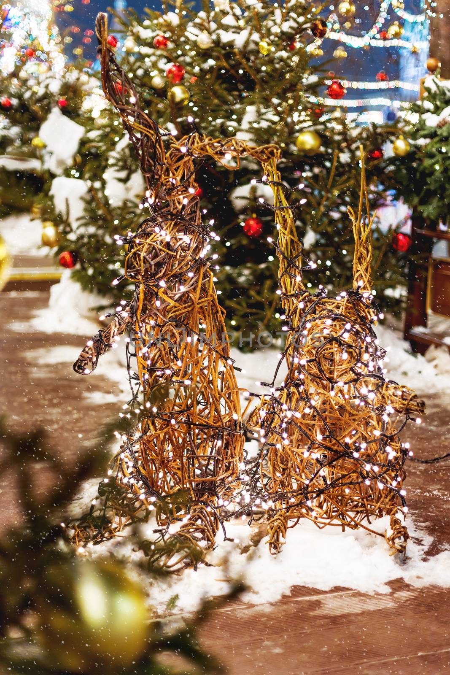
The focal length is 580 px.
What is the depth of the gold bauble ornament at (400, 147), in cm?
395.3
